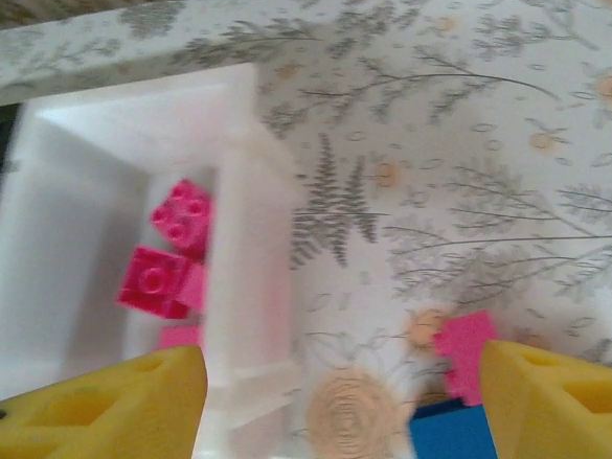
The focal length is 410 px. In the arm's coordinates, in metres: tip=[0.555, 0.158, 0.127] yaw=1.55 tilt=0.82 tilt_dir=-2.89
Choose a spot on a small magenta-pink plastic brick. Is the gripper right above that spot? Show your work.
Small magenta-pink plastic brick: pixel (466, 352)
Where the gripper would land: (404, 358)
Error right in the image ≈ 0.028 m
Error up in the image ≈ 0.002 m
Image right, in the arm's axes = (cos(yaw), sin(yaw)) = (cos(1.55), sin(1.55)) = (0.021, 1.000)
Image up, in the arm's axes = (-sin(yaw), cos(yaw)) = (-1.000, 0.021)
Move = error right × image right + error up × image up = 0.028 × (0.021, 1.000) + 0.002 × (-1.000, 0.021) = (-0.001, 0.028) m
Goal = tip + move = (0.555, 0.158) + (-0.001, 0.028) = (0.554, 0.186) m
Distance to move = √((-0.001)² + 0.028²) = 0.028 m
Lined up (within 0.02 m)? 0.028 ≥ 0.02, so no
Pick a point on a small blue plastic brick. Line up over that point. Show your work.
Small blue plastic brick: pixel (449, 434)
Where the gripper would land: (404, 358)
Error right in the image ≈ 0.019 m
Error up in the image ≈ -0.027 m
Image right, in the arm's axes = (cos(yaw), sin(yaw)) = (cos(1.55), sin(1.55)) = (0.021, 1.000)
Image up, in the arm's axes = (-sin(yaw), cos(yaw)) = (-1.000, 0.021)
Move = error right × image right + error up × image up = 0.019 × (0.021, 1.000) + (-0.027) × (-1.000, 0.021) = (0.027, 0.018) m
Goal = tip + move = (0.555, 0.158) + (0.027, 0.018) = (0.582, 0.176) m
Distance to move = √(0.027² + 0.018²) = 0.032 m
Lined up already (within 0.02 m)? 0.032 ≥ 0.02, so no
